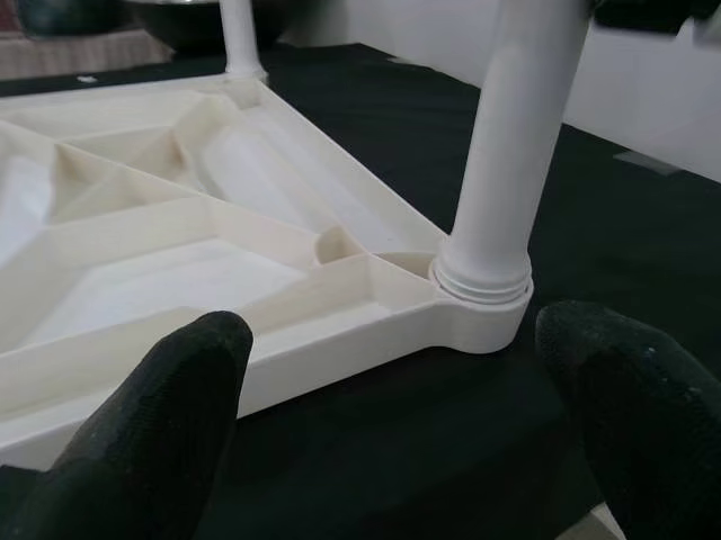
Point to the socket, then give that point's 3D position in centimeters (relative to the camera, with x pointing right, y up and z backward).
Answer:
(483, 305), at (5.7, -1.5, -22.3)

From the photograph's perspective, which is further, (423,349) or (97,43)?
(97,43)

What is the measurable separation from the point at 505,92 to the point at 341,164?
21.0cm

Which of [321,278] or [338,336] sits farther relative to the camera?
[321,278]

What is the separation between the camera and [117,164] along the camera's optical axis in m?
0.344

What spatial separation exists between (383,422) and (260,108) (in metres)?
0.434

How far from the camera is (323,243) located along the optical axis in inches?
10.68

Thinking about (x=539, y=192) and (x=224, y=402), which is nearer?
(x=224, y=402)

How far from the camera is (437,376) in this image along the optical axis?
23.2 cm

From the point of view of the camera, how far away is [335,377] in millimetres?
221

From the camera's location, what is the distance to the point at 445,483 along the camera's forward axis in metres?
0.191

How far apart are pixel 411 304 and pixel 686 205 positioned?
0.300 m

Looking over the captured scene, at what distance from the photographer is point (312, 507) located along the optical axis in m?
0.180

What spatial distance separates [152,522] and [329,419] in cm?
15.6

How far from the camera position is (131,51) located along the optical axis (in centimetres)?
81.2

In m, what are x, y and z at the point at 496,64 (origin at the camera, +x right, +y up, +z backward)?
(0.050, 0.081, -0.176)

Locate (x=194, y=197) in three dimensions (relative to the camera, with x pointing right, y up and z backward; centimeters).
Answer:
(-11.8, 5.3, -30.8)

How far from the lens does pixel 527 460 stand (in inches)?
8.05
